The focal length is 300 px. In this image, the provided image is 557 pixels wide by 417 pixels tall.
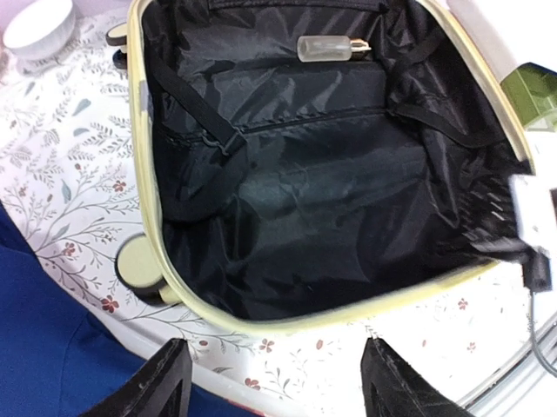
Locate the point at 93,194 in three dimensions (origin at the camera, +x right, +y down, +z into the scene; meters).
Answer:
(-0.201, -0.011, 0.285)

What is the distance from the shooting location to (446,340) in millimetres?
299

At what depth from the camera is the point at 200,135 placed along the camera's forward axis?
29.7 centimetres

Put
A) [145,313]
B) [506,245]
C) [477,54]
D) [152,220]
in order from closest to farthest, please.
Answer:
[506,245], [152,220], [145,313], [477,54]

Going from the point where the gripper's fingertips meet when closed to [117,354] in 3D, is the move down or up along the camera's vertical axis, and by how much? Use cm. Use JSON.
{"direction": "down", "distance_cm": 3.2}

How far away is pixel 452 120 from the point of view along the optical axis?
34.3 cm

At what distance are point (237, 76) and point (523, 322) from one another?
0.552m

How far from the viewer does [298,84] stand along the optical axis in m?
0.348

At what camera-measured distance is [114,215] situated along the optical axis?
28.3 cm

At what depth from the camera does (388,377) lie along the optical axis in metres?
0.069

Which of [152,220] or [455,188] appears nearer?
[152,220]

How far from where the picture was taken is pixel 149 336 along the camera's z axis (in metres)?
0.254

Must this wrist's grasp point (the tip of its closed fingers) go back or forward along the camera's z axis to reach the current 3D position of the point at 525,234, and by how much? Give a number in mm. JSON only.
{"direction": "forward", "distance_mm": 23}

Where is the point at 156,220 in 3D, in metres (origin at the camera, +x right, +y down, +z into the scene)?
(-0.078, 0.010, 0.182)

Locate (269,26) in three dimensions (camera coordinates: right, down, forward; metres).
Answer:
(-0.008, -0.231, 0.338)

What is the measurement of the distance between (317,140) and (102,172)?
0.811 feet

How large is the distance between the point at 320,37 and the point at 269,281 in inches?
12.52

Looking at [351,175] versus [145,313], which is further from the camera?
[351,175]

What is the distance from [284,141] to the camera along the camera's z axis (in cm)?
32.3

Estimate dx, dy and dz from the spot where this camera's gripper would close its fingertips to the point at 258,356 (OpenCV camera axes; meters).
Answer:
(-0.017, 0.099, 0.173)

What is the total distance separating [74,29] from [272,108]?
0.369 m

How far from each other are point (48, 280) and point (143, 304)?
0.133m

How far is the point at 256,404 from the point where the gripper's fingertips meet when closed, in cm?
10.4

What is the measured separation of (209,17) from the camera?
314 millimetres

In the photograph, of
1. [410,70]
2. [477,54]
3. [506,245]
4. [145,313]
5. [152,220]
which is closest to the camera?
[506,245]

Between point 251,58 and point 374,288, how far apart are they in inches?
12.08

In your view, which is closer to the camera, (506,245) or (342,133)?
(506,245)
